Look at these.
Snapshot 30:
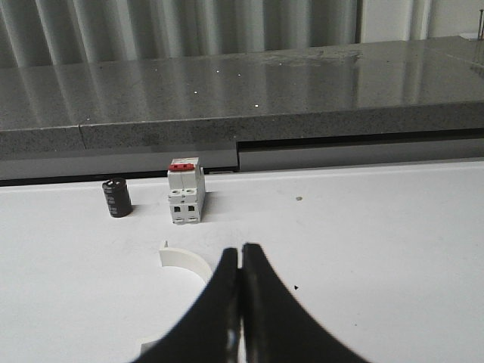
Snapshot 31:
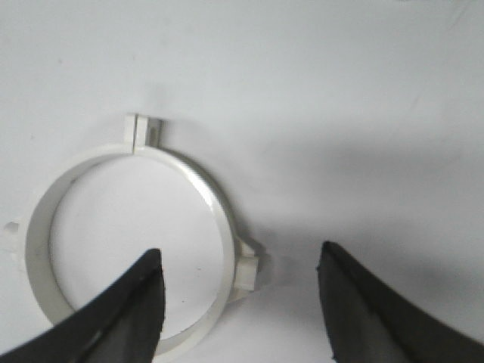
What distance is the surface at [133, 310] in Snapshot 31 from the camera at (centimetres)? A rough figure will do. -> 8
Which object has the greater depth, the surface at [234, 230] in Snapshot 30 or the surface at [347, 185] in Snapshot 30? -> surface at [347, 185] in Snapshot 30
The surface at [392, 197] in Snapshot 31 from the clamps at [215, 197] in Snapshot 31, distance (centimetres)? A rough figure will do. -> 9
